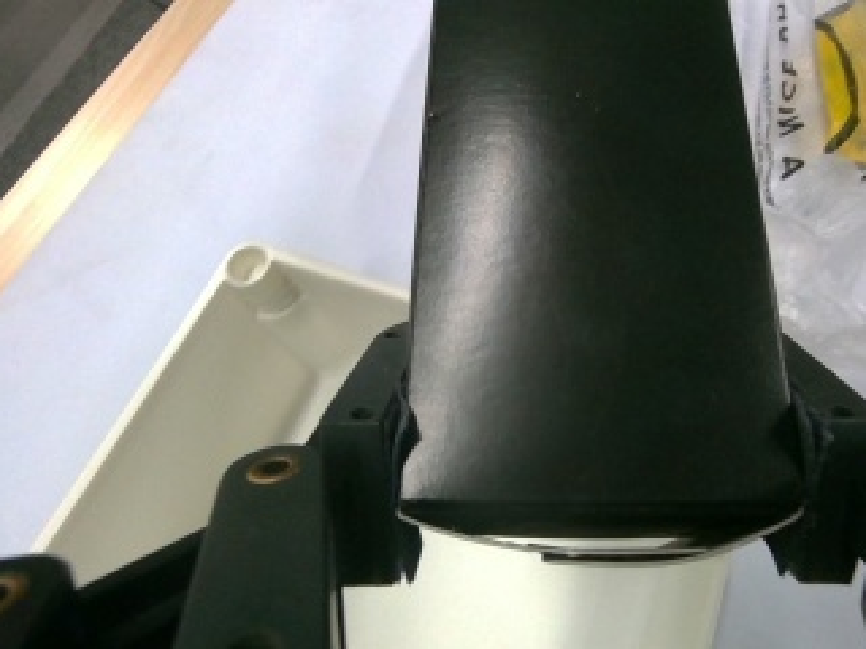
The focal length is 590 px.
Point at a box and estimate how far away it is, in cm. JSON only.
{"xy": [596, 244], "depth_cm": 8.9}
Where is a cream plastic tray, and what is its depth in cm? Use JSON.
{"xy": [217, 366], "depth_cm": 22.4}
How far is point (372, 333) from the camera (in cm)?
24.5
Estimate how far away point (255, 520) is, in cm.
6.1
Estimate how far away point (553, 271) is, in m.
0.09
